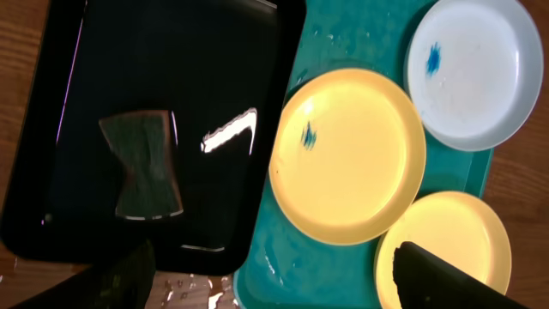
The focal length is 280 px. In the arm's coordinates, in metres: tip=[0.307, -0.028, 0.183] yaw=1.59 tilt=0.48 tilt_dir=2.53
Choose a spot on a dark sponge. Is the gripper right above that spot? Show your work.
Dark sponge: at (141, 165)
Going straight down, the gripper lands at: (219, 175)
Gap right in the image ≈ -0.067 m
Gap up in the image ≈ 0.013 m
Image right, in the arm's axes = (cos(yaw), sin(yaw)) = (cos(1.59), sin(1.59)) = (-0.019, 1.000)
Image up, in the arm's axes = (-sin(yaw), cos(yaw)) = (-1.000, -0.019)
Move = gap right × image right + gap up × image up = -0.067 × (-0.019, 1.000) + 0.013 × (-1.000, -0.019) = (-0.012, -0.067) m
Goal = tip + move = (0.307, -0.028) + (-0.012, -0.067) = (0.295, -0.095) m
Length of the move = √((-0.012)² + (-0.067)²) = 0.068 m
Lined up (within 0.02 m)? 0.068 ≥ 0.02, so no
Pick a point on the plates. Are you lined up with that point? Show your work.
Plates: at (347, 154)
Going straight down, the gripper lands at: (219, 175)
Gap right in the image ≈ 0.141 m
Gap up in the image ≈ 0.017 m
Image right, in the arm's axes = (cos(yaw), sin(yaw)) = (cos(1.59), sin(1.59)) = (-0.019, 1.000)
Image up, in the arm's axes = (-sin(yaw), cos(yaw)) = (-1.000, -0.019)
Move = gap right × image right + gap up × image up = 0.141 × (-0.019, 1.000) + 0.017 × (-1.000, -0.019) = (-0.020, 0.141) m
Goal = tip + move = (0.307, -0.028) + (-0.020, 0.141) = (0.287, 0.113) m
Length of the move = √((-0.020)² + 0.141²) = 0.142 m
Lined up (within 0.02 m)? 0.142 ≥ 0.02, so no
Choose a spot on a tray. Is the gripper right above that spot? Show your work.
Tray: at (343, 39)
Going straight down, the gripper lands at: (219, 175)
Gap right in the image ≈ 0.135 m
Gap up in the image ≈ 0.144 m
Image right, in the arm's axes = (cos(yaw), sin(yaw)) = (cos(1.59), sin(1.59)) = (-0.019, 1.000)
Image up, in the arm's axes = (-sin(yaw), cos(yaw)) = (-1.000, -0.019)
Move = gap right × image right + gap up × image up = 0.135 × (-0.019, 1.000) + 0.144 × (-1.000, -0.019) = (-0.147, 0.132) m
Goal = tip + move = (0.307, -0.028) + (-0.147, 0.132) = (0.160, 0.104) m
Length of the move = √((-0.147)² + 0.132²) = 0.198 m
Lined up (within 0.02 m)? 0.198 ≥ 0.02, so no
